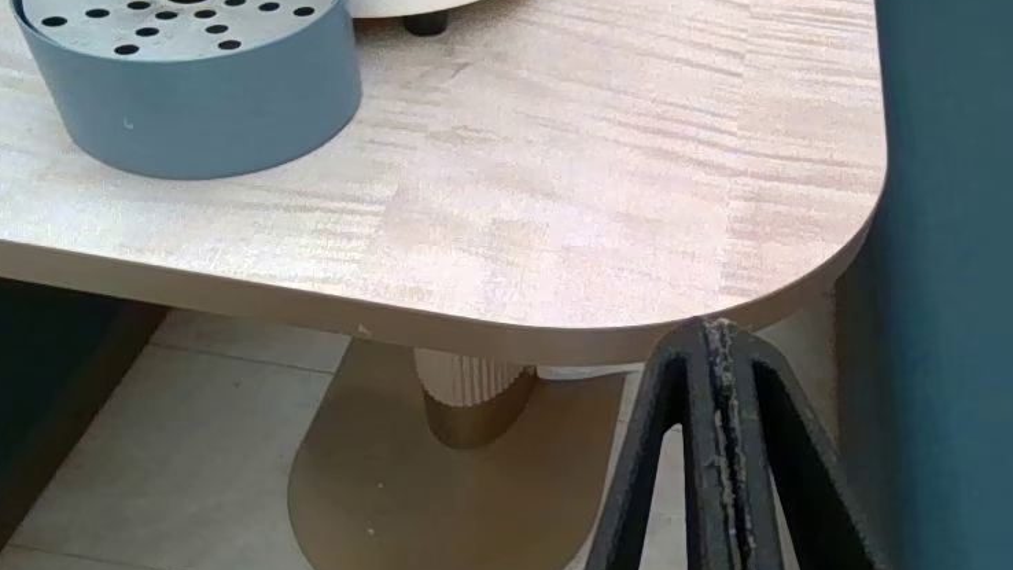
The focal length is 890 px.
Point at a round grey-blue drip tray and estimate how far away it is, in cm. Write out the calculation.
Pixel: (188, 44)
Edges: (39, 73), (350, 18)
Size in pixels = √((350 - 39)² + (73 - 18)²) = 316 px
Actual size ≈ 11.2 cm
Distance = focal length × actual size / size in pixels = 890 × 11.2 / 316 = 31.5 cm
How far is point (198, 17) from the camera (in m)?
0.32
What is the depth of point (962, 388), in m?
0.74
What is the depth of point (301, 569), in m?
0.99
